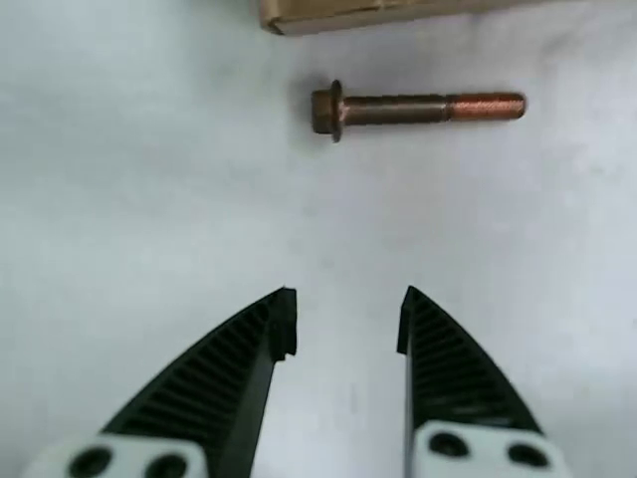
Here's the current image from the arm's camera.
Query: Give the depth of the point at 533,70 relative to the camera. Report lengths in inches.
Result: 6.5 in
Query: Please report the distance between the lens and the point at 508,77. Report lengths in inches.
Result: 6.5 in
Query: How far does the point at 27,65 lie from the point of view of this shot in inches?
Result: 6.3 in
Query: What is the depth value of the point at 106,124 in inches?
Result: 6.6 in
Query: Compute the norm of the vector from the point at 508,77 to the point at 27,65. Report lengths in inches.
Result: 6.8 in
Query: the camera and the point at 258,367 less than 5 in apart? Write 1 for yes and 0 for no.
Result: 1
